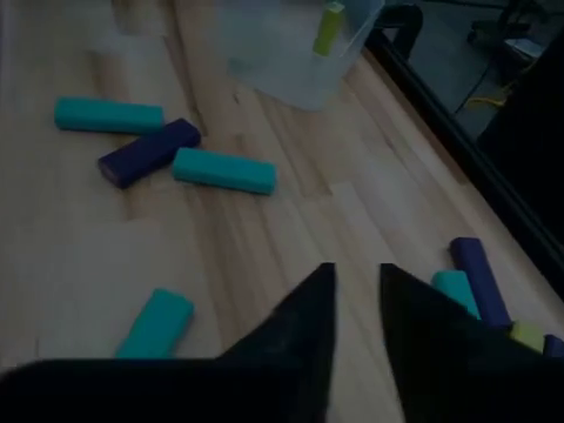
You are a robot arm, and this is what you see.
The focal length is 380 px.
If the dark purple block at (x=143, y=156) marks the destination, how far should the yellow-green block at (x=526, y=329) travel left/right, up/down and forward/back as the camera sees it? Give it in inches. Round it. 11 inches to the left, 5 inches up, 0 inches forward.
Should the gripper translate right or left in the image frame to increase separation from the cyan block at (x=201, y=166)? Right.
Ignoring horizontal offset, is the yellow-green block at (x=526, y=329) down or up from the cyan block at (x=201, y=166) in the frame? Down.
